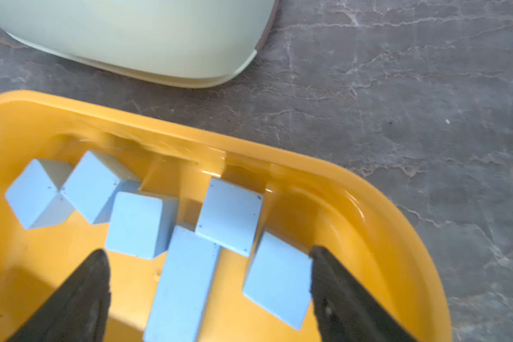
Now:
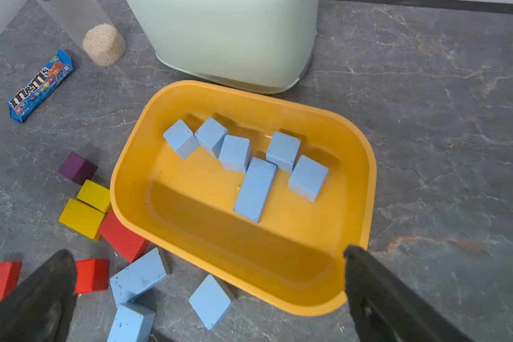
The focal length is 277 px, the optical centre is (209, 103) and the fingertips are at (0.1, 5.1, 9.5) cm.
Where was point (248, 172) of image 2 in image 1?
[170, 253]
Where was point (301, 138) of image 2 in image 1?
[263, 191]
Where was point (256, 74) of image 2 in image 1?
[165, 60]
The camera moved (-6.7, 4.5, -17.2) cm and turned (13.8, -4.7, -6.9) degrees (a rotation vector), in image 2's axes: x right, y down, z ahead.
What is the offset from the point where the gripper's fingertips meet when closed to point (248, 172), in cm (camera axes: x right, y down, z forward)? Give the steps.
Same point in image 1: (170, 253)
Lens distortion: small
Without the rotation = (170, 253) rotated by (-13.8, 4.7, 6.9) degrees = (163, 346)
Disparity in y = 346 - 172 = 174 px
Pixels from centre = 346 - 103 = 243 px
Depth = (focal length × move down - pixels from centre × move ahead) / disparity = (277 × 4.5 - 243 × (-17.2)) / 174 = (1246.5 - (-4179.6)) / 174 = 5426.1 / 174 = 31.2 cm
Right of the camera ≈ 4.5 cm
Down from the camera ≈ 7.3 cm
From the fingertips = (right, down, depth) - fingertips = (4.5, 7.3, 31.2) - (0.1, 5.1, 9.5) = (4.4, 2.2, 21.7) cm
Would the fingertips close on that exact spot? no
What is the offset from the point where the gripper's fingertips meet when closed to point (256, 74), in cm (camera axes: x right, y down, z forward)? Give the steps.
Same point in image 1: (165, 60)
Lens distortion: small
Without the rotation = (165, 60) rotated by (-13.8, 4.7, 6.9) degrees = (190, 124)
Disparity in x = 190 - 256 = -66 px
Pixels from centre = 190 - 209 = -19 px
Depth = (focal length × move right - pixels from centre × move ahead) / disparity = (277 × (-6.7) - (-19) × (-17.2)) / (-66) = (-1855.9 - 326.8) / (-66) = -2182.7 / (-66) = 33.1 cm
Right of the camera ≈ 5.7 cm
Down from the camera ≈ -3.2 cm
From the fingertips = (right, down, depth) - fingertips = (5.7, -3.2, 33.1) - (0.1, 5.1, 9.5) = (5.6, -8.3, 23.6) cm
Would the fingertips close on that exact spot? no
